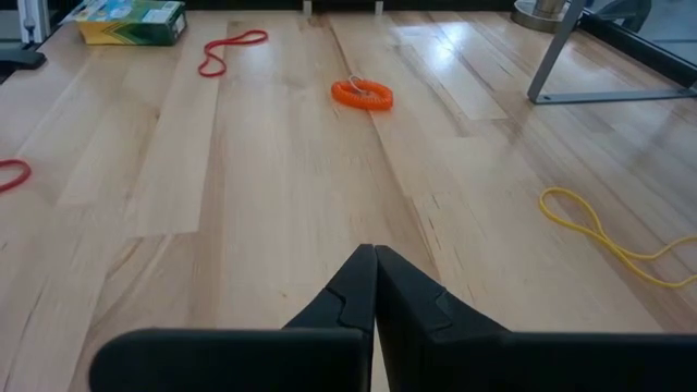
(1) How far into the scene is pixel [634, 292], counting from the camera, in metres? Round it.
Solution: 0.21
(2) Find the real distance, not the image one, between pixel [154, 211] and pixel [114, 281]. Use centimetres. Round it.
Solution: 5
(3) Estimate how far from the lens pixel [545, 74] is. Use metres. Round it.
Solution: 0.34
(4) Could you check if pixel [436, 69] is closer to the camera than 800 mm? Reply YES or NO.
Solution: YES.
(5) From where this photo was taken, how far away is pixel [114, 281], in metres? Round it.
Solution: 0.19
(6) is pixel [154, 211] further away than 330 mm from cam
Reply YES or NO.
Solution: NO.
